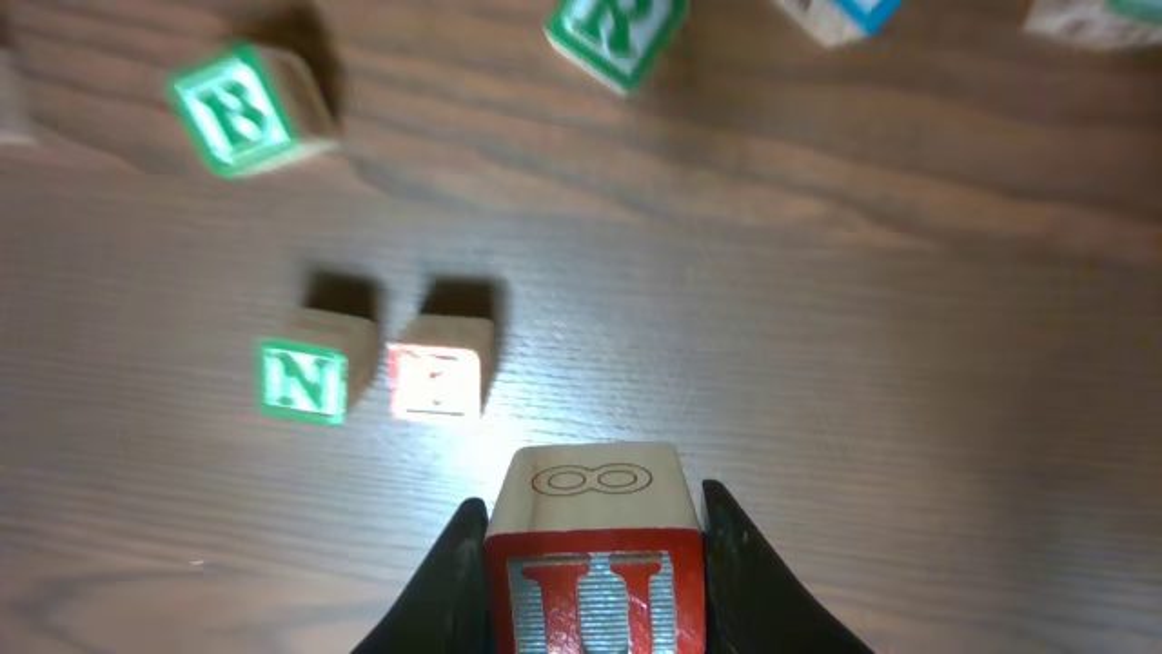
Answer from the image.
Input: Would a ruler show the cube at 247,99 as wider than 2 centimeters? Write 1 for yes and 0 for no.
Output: 1
